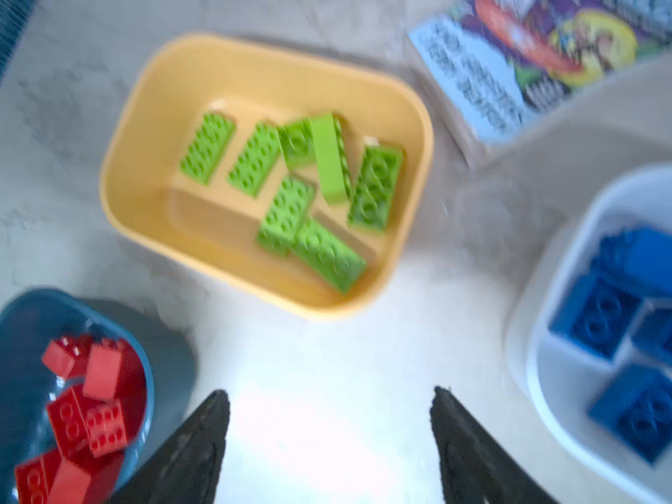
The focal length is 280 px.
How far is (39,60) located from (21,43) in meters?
0.046

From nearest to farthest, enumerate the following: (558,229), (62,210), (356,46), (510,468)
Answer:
(510,468), (558,229), (356,46), (62,210)

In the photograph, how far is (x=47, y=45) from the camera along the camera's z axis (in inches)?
13.85

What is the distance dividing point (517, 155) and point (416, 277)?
127 mm

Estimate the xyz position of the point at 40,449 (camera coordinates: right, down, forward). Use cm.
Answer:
(-28.9, 18.0, 27.1)

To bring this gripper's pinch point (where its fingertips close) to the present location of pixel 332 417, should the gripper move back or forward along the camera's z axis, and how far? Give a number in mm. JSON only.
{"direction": "forward", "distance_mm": 143}

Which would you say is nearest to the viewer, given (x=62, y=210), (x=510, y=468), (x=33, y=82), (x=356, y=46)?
(x=510, y=468)

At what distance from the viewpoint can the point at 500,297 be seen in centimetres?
22.9

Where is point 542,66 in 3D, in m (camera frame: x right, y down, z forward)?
(0.158, -0.133, 0.219)

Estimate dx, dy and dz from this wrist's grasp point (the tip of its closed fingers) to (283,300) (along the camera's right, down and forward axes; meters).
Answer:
(-0.034, -0.020, 0.095)

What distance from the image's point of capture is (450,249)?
240 millimetres

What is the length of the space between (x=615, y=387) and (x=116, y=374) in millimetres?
383

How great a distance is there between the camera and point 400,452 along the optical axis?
22.6 cm

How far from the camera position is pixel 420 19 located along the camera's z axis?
0.272m

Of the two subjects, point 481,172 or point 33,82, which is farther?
point 33,82

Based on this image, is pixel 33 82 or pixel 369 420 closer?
pixel 369 420

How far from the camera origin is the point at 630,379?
0.642 ft

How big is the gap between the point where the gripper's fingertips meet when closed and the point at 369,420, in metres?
0.161

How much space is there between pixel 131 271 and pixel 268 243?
155 millimetres

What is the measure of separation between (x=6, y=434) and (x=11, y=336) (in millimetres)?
94

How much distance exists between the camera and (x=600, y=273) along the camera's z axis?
0.662 feet

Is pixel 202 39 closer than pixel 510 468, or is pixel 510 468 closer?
pixel 510 468

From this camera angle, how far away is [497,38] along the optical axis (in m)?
0.230

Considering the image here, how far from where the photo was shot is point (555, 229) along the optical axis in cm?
22.8

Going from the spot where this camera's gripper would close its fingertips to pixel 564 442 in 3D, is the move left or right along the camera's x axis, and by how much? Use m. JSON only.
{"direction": "right", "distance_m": 0.124}

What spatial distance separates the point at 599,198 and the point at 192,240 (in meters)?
0.309

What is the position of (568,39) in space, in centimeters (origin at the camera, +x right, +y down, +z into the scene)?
(17.8, -15.2, 21.9)
